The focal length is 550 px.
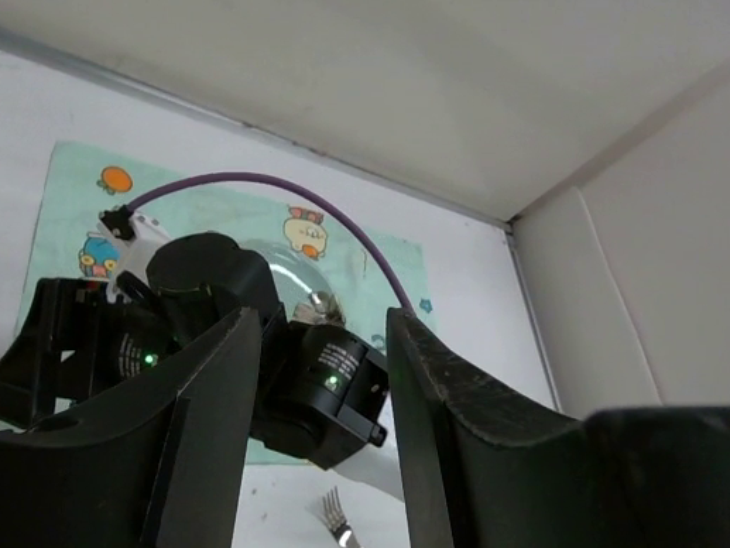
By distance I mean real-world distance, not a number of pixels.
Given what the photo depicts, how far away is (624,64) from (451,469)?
3.033ft

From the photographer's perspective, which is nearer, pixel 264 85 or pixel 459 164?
pixel 264 85

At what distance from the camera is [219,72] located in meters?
0.740

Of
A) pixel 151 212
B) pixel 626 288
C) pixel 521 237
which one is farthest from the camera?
pixel 521 237

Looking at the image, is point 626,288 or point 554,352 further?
point 554,352

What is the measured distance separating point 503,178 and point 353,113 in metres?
0.350

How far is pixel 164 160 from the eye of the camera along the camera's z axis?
2.286 ft

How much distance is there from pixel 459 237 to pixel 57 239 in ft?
2.216

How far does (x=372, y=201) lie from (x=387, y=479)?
1.984 ft

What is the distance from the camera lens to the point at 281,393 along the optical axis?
338 mm

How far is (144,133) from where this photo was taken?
0.696 metres

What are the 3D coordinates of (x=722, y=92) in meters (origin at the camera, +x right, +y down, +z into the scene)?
(0.572, -0.291, 0.893)

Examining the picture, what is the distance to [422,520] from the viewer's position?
0.301 ft

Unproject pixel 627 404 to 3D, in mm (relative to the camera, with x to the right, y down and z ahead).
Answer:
(431, 214, 928)

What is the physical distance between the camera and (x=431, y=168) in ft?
3.247

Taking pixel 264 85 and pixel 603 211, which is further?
pixel 603 211

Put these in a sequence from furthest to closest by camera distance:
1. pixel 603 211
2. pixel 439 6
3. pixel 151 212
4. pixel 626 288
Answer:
pixel 603 211 → pixel 626 288 → pixel 439 6 → pixel 151 212

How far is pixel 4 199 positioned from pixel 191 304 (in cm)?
37.0

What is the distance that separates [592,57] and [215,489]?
2.877 feet

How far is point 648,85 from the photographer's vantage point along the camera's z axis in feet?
2.899

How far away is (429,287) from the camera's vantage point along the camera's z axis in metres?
0.903

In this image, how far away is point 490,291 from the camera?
3.292ft

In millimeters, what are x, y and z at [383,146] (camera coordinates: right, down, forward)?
(30, -213, 918)
